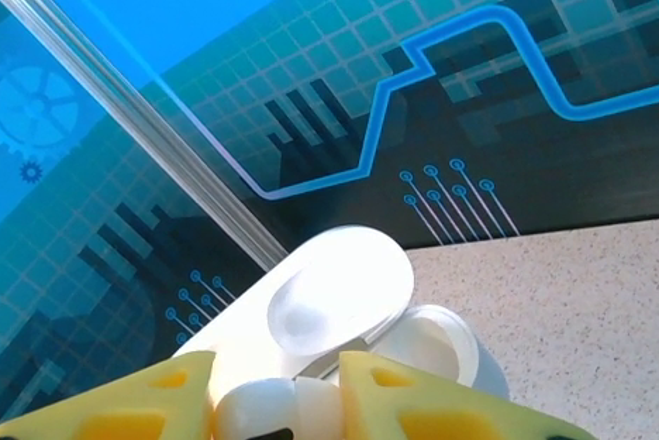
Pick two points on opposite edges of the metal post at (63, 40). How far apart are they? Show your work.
True size ≈ 5.2 cm
Edge pixels: (51, 53), (76, 28)
Size in the image = sqrt((76 - 51)^2 + (53 - 28)^2) = 35 px
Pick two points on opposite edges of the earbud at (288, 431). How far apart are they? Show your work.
True size ≈ 1.9 cm
Edge pixels: (213, 431), (342, 431)
Size in the image = 342 - 213 = 129 px
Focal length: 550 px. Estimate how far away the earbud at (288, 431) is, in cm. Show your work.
Depth = focal length * true size / size in the image = 550 * 1.9 / 129 = 8.1 cm
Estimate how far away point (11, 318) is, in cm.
70.7
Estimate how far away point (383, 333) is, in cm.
10.4
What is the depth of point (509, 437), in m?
0.06
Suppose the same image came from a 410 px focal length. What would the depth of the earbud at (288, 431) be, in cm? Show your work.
Depth = focal length * true size / size in the image = 410 * 1.9 / 129 = 6.0 cm
